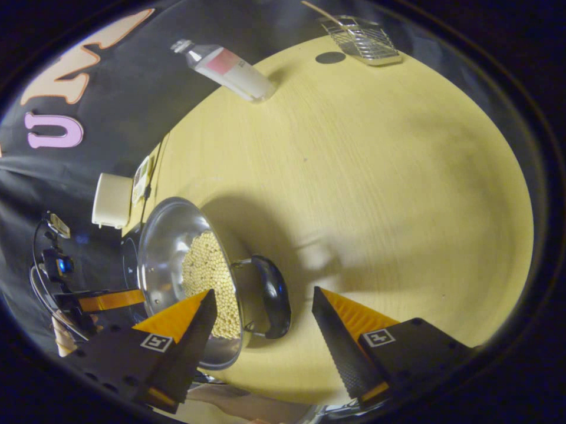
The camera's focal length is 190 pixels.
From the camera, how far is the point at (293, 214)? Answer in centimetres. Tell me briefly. It's roughly 20.6 cm from the lens.
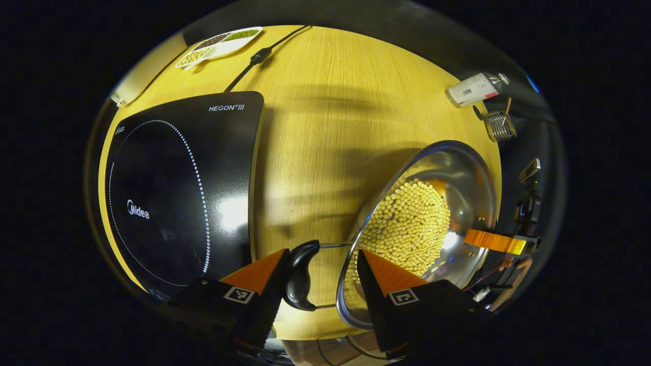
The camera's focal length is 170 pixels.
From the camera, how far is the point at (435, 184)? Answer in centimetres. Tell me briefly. It's roughly 19.5 cm from the lens.
